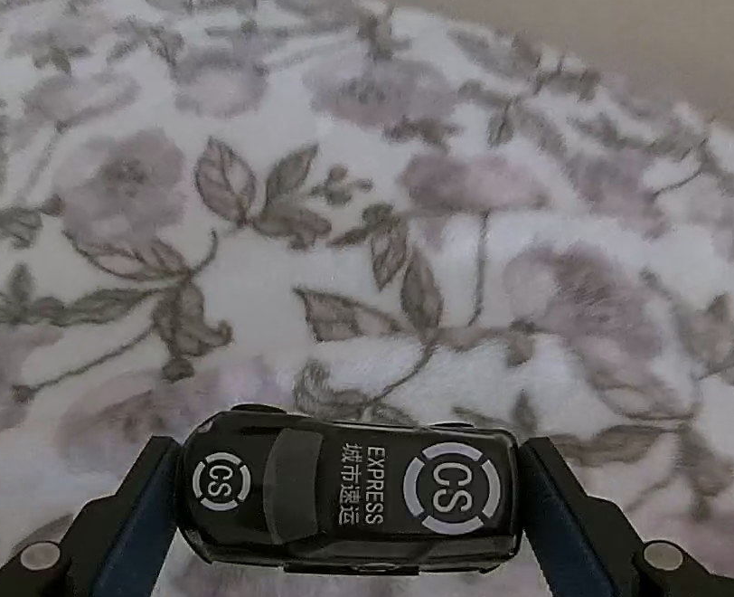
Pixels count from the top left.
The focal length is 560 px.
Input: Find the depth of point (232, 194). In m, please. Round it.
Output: 0.23 meters
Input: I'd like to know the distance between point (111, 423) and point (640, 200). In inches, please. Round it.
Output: 10 inches
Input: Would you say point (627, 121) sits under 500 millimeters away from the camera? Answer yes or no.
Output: yes
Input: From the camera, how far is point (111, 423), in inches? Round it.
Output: 6 inches
